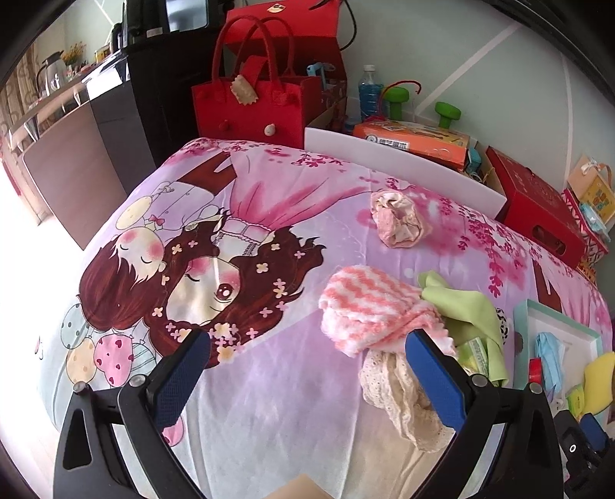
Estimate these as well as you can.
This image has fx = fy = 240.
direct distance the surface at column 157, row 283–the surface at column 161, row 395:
8.1 in.
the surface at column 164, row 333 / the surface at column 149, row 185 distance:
9.8 in.
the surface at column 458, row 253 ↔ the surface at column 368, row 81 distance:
19.9 in.
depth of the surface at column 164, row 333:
7.8 in.
